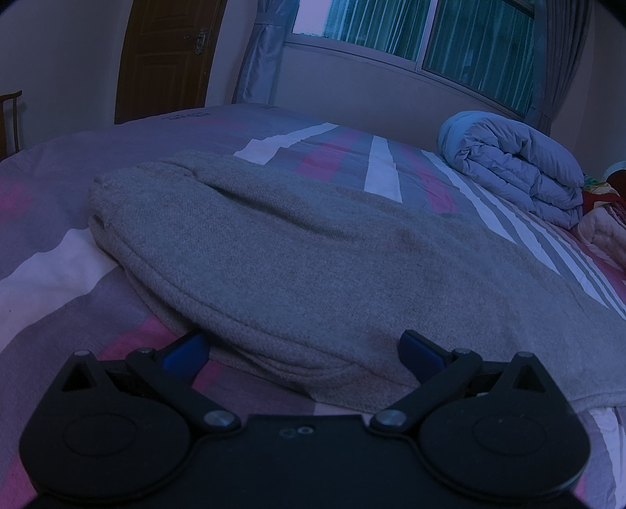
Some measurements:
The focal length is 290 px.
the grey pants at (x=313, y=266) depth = 18 centimeters.
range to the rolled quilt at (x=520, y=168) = 69 centimeters.
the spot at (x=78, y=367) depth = 7 centimeters.
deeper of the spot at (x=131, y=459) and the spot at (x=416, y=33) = The spot at (x=416, y=33).
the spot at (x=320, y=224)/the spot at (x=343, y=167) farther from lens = The spot at (x=343, y=167).
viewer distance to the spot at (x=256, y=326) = 12 centimeters.
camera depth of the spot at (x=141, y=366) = 8 centimeters.
